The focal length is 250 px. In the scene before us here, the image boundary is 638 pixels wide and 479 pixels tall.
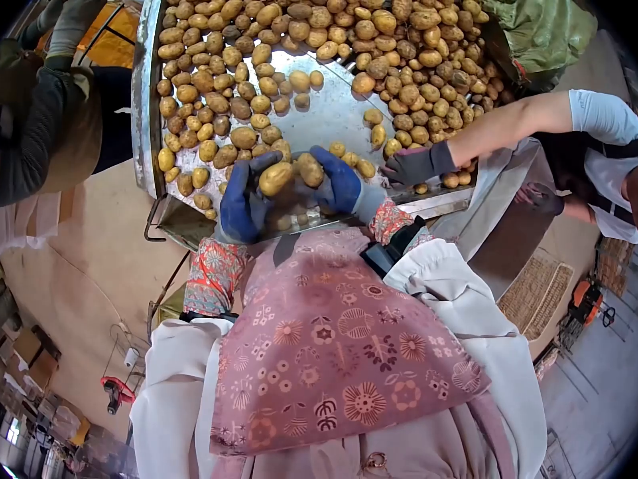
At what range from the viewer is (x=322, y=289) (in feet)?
0.80

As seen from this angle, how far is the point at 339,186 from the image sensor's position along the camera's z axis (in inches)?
15.45

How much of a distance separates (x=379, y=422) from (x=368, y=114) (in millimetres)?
515

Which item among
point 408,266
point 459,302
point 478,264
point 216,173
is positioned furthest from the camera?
point 478,264

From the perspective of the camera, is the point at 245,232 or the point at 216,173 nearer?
the point at 245,232

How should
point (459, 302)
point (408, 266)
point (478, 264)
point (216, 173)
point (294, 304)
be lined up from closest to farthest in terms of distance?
point (294, 304)
point (459, 302)
point (408, 266)
point (216, 173)
point (478, 264)

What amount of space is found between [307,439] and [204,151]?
496 millimetres

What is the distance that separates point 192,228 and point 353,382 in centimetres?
70.8

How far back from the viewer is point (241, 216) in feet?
1.12

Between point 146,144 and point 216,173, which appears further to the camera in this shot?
point 216,173

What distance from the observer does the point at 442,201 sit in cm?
53.5

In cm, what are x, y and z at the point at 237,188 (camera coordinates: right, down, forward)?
(-11.1, -7.1, 32.0)

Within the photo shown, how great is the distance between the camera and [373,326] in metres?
0.20

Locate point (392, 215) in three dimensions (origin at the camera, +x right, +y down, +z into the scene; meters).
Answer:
(0.118, -0.039, 0.380)

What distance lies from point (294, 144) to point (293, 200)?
0.403 feet

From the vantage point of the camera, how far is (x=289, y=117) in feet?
1.54

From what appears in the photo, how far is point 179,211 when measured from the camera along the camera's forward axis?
2.293 ft

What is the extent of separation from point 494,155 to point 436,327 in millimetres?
534

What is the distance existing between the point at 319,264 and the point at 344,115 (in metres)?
0.34

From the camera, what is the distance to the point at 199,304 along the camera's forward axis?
12.71 inches

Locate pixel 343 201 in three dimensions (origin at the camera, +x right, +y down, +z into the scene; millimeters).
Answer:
(41, -63, 409)

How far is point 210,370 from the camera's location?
0.680 feet

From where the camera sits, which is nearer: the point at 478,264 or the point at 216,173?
the point at 216,173
